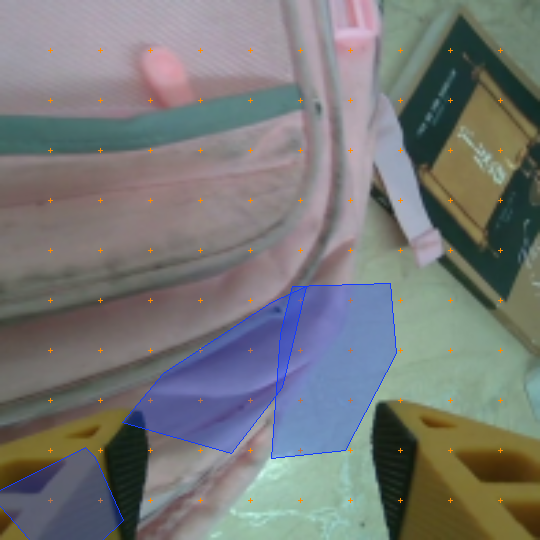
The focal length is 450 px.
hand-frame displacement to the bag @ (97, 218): left by 4.4 centimeters / up by 2.9 centimeters / forward by 4.6 centimeters
